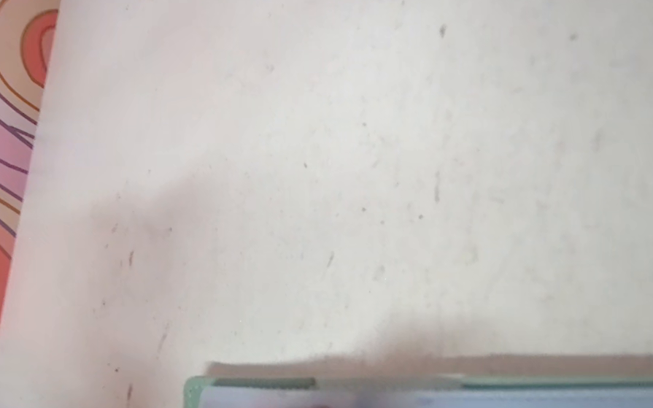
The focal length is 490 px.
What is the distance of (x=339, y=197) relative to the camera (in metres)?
0.136

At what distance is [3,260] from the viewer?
0.487 meters

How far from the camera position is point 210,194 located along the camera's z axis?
0.189 metres

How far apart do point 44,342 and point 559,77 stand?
337 millimetres

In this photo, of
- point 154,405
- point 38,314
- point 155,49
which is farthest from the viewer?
point 38,314

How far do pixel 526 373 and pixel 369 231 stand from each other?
49 mm

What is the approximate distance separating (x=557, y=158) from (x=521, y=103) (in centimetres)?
1.4

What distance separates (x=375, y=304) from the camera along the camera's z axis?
4.61 inches

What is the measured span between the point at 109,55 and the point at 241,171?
8.58 inches

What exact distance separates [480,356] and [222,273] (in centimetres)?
10.0

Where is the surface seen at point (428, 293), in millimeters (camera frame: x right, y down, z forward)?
(22, 19, 108)

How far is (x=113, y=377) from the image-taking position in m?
0.217

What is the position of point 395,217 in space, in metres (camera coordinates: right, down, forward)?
(0.016, 0.004, 0.120)

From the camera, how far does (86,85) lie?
14.54 inches

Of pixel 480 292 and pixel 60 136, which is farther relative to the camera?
pixel 60 136

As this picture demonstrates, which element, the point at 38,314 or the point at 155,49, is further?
the point at 38,314

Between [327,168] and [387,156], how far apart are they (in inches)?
0.84

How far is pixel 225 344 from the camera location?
15.7 centimetres

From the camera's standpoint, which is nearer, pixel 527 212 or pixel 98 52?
pixel 527 212

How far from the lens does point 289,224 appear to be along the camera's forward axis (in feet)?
0.490

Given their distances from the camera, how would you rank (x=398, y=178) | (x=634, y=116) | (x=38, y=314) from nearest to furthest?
(x=634, y=116) < (x=398, y=178) < (x=38, y=314)

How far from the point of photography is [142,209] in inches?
9.32

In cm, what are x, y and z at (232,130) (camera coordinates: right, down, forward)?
(-3.7, -2.5, 18.9)
